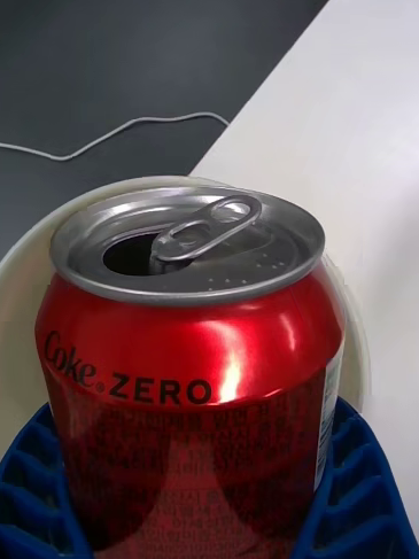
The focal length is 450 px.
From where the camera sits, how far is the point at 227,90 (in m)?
1.365

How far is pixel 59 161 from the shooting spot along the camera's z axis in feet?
4.175

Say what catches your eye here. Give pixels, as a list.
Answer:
- can (192, 386)

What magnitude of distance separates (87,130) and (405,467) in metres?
1.175

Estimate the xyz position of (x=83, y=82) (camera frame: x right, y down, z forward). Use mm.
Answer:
(-383, -599, 1316)

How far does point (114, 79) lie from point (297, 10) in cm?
65.6

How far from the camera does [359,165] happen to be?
525 mm

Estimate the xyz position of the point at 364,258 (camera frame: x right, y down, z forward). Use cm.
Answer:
(17.3, -2.4, 50.8)

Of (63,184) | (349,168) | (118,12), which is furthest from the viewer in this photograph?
(118,12)

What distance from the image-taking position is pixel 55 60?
1317 mm

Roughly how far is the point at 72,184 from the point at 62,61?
1.314ft

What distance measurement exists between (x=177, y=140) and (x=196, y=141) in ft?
0.192

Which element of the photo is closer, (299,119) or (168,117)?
(299,119)

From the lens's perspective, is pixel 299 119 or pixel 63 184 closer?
pixel 299 119

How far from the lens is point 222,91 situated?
1.362m

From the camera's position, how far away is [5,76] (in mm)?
1291

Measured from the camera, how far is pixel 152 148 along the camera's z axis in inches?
51.52

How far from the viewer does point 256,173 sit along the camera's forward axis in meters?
0.505
